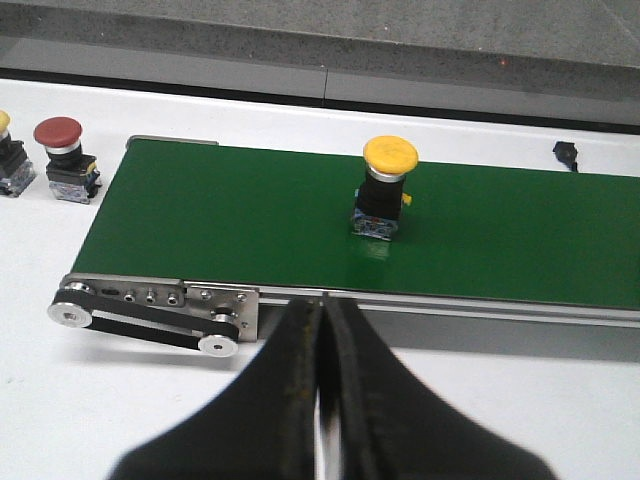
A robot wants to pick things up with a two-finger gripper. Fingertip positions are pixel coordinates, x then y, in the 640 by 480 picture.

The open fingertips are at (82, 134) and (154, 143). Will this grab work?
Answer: No

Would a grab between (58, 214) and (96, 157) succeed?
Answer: No

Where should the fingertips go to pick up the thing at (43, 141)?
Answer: [[30, 165], [102, 149]]

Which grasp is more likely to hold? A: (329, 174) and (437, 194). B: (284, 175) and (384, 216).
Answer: A

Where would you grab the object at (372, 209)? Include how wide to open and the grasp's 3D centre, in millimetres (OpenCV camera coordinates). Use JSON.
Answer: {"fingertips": [[343, 173], [423, 192]], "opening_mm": 58, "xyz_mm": [44, -25, 348]}

